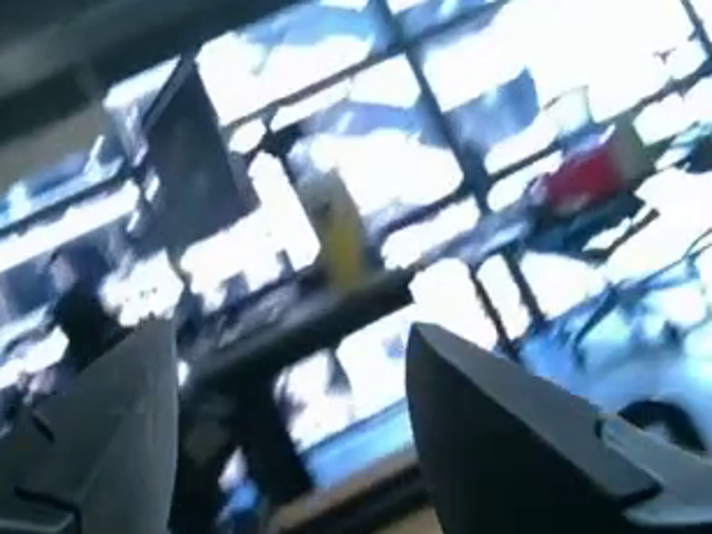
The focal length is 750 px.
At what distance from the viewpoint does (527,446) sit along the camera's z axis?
0.076 meters

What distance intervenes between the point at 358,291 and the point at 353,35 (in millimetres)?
2187

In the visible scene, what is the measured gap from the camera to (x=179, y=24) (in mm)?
3011

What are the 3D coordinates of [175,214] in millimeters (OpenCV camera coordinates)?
(-400, -114, 1612)

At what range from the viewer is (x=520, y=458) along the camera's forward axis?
77mm

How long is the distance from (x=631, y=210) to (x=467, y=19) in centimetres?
105.4

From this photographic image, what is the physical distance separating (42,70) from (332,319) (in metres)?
2.224

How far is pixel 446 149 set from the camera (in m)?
3.284

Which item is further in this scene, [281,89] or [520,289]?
[520,289]

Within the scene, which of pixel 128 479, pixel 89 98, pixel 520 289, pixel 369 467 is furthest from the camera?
pixel 520 289

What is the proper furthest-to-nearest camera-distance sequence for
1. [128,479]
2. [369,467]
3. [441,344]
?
[369,467]
[441,344]
[128,479]

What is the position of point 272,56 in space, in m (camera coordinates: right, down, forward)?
(-0.359, -0.890, 3.130)

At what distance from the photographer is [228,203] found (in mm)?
1417

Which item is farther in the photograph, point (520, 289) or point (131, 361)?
point (520, 289)

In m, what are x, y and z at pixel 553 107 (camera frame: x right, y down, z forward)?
(0.822, -0.685, 3.361)

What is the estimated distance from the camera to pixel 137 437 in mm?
76

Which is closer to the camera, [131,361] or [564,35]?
[131,361]

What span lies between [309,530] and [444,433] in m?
0.727

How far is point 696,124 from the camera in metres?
3.221

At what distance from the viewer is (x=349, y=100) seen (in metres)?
3.219

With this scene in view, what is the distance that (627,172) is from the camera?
8.916ft

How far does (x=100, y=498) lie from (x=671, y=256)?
372.2 centimetres

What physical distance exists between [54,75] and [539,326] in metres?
2.343
